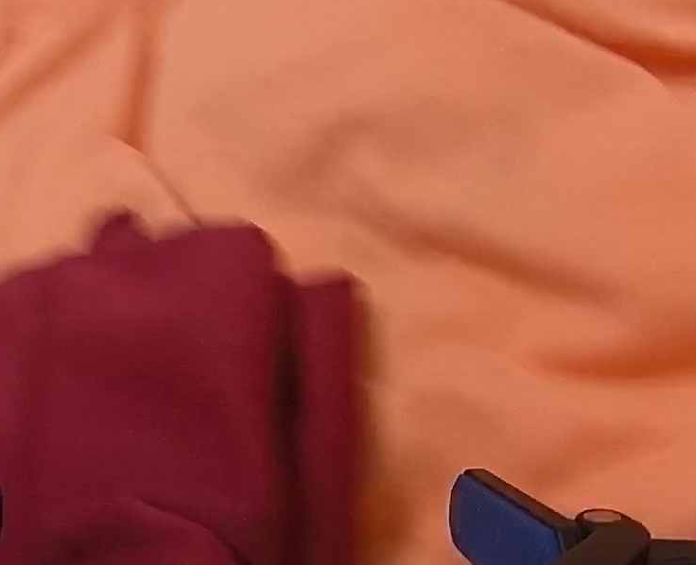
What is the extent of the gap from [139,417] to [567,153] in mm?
147

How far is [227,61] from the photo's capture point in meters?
0.319

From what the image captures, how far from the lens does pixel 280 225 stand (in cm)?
26.8

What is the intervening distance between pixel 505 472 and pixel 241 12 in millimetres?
292

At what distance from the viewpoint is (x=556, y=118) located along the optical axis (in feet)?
0.697

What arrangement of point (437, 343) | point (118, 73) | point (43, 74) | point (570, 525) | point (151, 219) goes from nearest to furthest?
point (570, 525), point (437, 343), point (151, 219), point (118, 73), point (43, 74)

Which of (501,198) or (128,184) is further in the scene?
(128,184)

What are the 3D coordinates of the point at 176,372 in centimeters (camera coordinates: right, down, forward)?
(-4.6, 2.4, 18.5)

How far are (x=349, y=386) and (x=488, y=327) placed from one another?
47 millimetres

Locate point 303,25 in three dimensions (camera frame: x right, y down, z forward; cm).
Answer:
(-1.7, -11.2, 29.3)

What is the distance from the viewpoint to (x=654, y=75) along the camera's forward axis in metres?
0.211

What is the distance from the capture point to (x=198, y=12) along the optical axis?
1.384 feet

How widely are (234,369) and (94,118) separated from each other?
302mm

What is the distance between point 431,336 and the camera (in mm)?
210

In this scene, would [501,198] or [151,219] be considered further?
[151,219]

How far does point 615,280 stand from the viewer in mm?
182

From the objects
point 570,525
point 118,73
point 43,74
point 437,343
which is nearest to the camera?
point 570,525

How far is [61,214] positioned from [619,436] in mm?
309

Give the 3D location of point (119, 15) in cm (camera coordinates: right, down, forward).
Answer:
(-21.2, -26.1, 61.8)

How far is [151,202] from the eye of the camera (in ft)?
1.010

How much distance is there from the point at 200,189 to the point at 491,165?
13.7cm

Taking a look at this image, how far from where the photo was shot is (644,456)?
0.159 m

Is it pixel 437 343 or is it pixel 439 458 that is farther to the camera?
pixel 437 343
